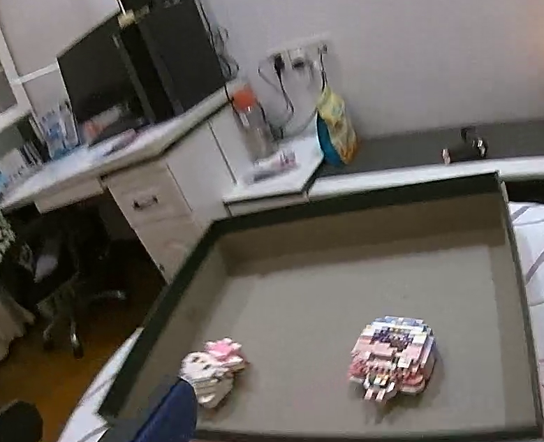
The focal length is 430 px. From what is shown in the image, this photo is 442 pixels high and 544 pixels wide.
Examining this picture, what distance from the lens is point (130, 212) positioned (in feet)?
4.595

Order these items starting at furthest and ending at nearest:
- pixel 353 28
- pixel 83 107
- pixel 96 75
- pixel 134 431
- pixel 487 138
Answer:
1. pixel 83 107
2. pixel 96 75
3. pixel 353 28
4. pixel 487 138
5. pixel 134 431

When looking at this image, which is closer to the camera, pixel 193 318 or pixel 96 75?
pixel 193 318

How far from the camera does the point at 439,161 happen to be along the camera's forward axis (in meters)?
1.144

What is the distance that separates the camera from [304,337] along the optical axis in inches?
12.81

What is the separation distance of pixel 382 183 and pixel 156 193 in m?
0.675

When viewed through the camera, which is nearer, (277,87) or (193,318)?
(193,318)

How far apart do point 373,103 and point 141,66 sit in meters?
0.793

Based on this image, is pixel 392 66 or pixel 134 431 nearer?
pixel 134 431

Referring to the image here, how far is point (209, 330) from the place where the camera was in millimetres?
382

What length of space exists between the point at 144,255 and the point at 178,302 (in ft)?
6.976

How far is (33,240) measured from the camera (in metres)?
1.761

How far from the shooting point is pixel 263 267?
0.431 m

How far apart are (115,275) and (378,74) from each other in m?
1.733

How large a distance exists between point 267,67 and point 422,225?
128.1cm

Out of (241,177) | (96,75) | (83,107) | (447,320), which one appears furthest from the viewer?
(83,107)

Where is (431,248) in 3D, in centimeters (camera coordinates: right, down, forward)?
(13.6, 2.3, 35.1)

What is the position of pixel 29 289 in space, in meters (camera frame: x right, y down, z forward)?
(-1.140, 0.275, 1.749)

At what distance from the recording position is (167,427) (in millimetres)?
92

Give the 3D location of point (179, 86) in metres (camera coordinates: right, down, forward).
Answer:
(-0.319, -0.442, 1.361)

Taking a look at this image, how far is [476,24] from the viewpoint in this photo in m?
1.106

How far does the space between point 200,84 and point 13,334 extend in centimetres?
195.4

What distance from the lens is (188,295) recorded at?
0.384 metres
